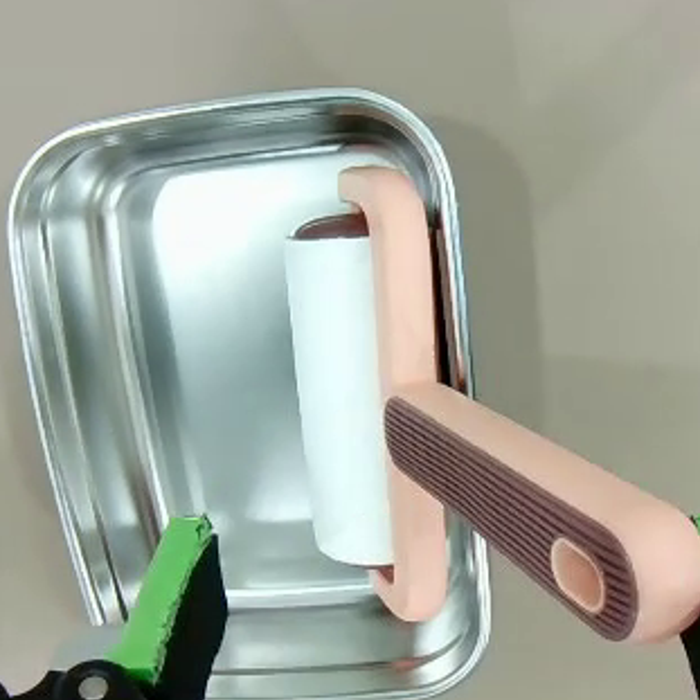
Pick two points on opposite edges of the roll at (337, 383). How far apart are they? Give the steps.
Real size: about 10.4 cm
Opposite edges: (325, 218), (351, 564)
Size in the image = sqrt((351 - 325)^2 + (564 - 218)^2) = 347 px
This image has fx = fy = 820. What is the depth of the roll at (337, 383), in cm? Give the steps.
Depth = focal length * real size / size in the image = 820 * 10.4 / 347 = 24.6 cm
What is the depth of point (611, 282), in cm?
27.4
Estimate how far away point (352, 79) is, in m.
0.257
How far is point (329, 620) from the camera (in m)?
0.274
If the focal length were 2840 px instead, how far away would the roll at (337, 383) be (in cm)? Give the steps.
Depth = focal length * real size / size in the image = 2840 * 10.4 / 347 = 85.1 cm
